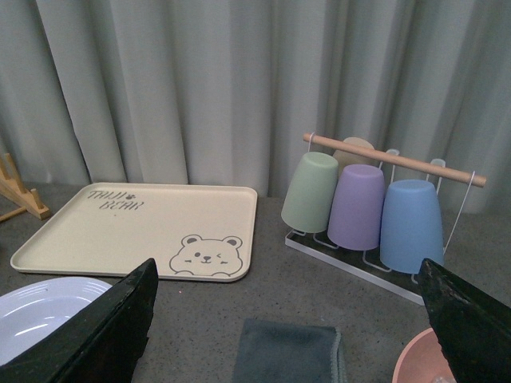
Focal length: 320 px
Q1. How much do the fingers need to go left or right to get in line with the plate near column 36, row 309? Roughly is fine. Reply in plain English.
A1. Centering the tool tip on the plate near column 36, row 309 calls for a sideways translation of 29 cm to the left.

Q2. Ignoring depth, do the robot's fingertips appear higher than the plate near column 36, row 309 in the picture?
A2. Yes.

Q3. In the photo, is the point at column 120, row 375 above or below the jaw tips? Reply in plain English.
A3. In the photo, the point at column 120, row 375 is below the jaw tips.

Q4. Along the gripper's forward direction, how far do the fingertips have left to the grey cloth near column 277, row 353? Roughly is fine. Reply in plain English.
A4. The grey cloth near column 277, row 353 lies ahead of the gripper tips, along the gripper axis, by 15 cm.

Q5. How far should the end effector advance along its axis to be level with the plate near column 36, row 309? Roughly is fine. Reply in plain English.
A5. Projected onto the approach axis, the distance from the fingertips to the plate near column 36, row 309 comes to 20 cm.

